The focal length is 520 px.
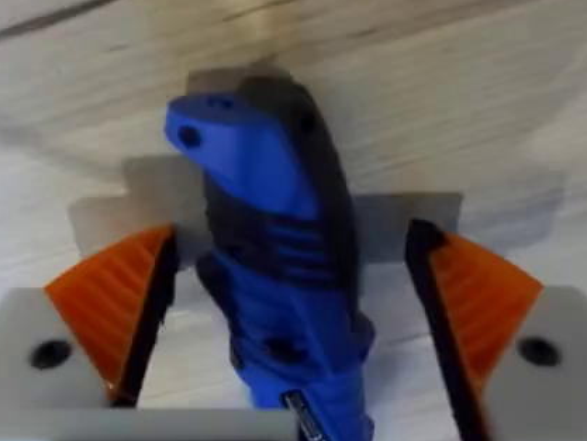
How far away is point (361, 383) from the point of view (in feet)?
0.70

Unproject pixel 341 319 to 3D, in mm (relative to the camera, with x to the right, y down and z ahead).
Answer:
(17, 36, 189)

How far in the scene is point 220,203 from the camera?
18.2 cm

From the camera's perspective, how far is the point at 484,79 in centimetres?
17.3

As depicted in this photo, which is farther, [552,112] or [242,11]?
[552,112]

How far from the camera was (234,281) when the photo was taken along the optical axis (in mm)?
187

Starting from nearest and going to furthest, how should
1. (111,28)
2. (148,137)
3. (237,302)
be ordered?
(111,28) → (148,137) → (237,302)

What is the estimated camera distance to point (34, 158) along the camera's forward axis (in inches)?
6.72

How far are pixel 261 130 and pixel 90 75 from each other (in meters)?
0.06

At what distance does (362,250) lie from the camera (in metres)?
0.21

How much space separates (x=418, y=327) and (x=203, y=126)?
137 mm

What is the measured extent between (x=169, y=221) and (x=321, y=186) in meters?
0.06

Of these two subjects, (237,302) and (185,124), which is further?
(237,302)

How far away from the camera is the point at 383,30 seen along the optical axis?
16.0 cm

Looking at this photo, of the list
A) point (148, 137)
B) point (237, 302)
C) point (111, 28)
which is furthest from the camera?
point (237, 302)

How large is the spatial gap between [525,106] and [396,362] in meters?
0.13

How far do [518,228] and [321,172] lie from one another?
95mm

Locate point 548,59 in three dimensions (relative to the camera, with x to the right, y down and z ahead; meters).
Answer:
(0.084, -0.053, 0.172)

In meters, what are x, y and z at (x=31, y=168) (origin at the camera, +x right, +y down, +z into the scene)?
(-0.089, -0.018, 0.173)

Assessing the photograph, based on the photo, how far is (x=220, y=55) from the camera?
159 millimetres

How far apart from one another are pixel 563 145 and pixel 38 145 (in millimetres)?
185

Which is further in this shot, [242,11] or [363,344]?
[363,344]

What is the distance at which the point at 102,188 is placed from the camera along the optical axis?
0.18 meters
